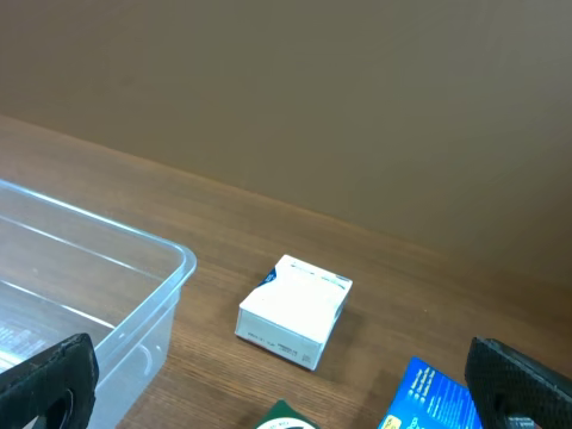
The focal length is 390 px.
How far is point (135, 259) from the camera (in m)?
0.288
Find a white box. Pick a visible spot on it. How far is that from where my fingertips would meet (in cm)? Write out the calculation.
Where the fingertips would meet: at (291, 355), depth ≈ 9.5 cm
White box: at (296, 311), depth ≈ 34.4 cm
Ahead = object depth - fingertip depth = 34.4 - 9.5 = 24.9 cm
Right of the fingertips ≈ 0.4 cm
Down from the fingertips ≈ 5.3 cm
Distance = √(ahead² + right² + down²) = √(24.9² + 0.4² + 5.3²) = 25.5 cm
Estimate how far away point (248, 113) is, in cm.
59.8
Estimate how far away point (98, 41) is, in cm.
60.7
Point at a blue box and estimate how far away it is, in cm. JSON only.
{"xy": [428, 399], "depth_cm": 29.4}
